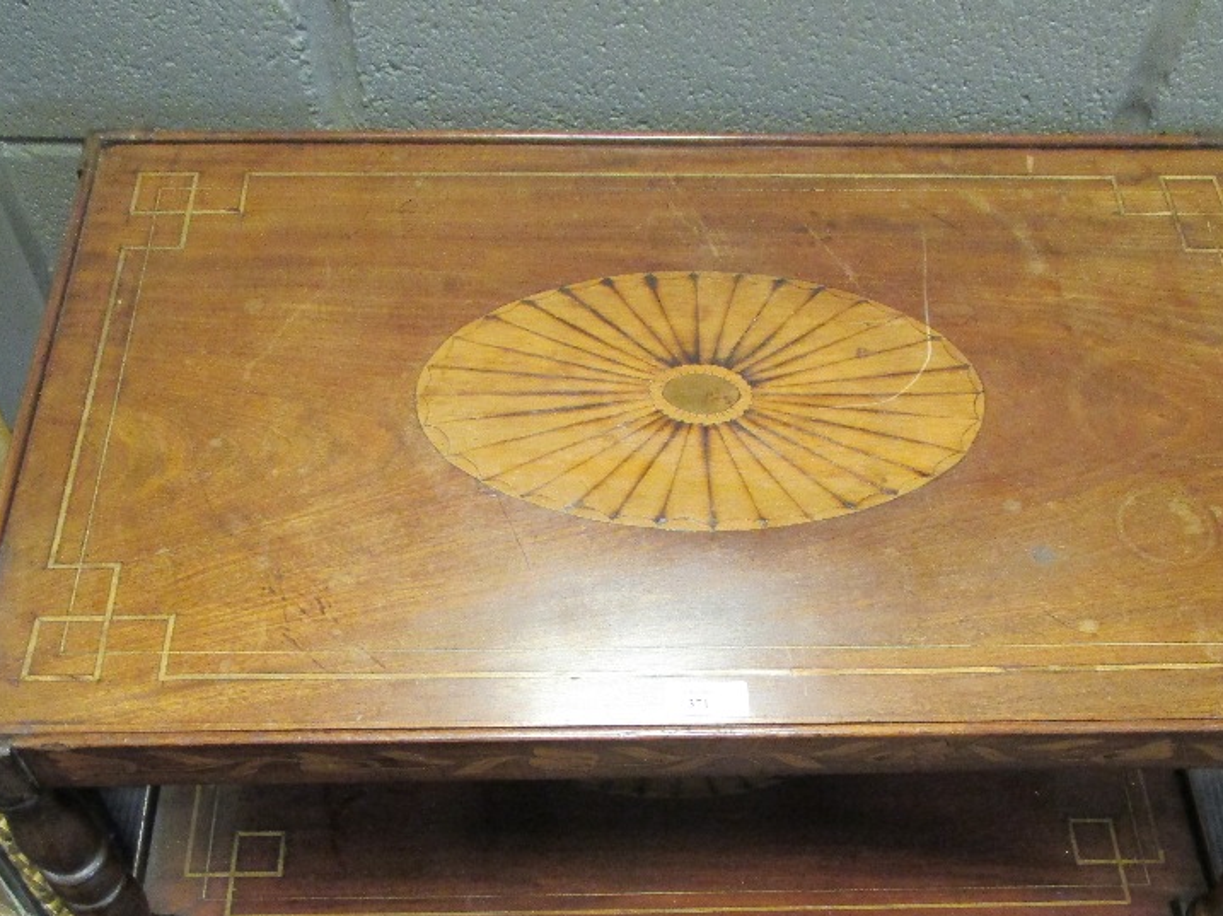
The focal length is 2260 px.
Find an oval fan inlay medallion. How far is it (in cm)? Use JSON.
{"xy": [700, 400], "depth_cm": 117.0}
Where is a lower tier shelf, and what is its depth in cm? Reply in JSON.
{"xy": [676, 881], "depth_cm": 123.9}
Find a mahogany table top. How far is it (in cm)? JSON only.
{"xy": [683, 464], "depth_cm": 114.0}
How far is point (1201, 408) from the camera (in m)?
1.17
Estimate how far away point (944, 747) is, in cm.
105.2
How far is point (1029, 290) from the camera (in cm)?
121.7
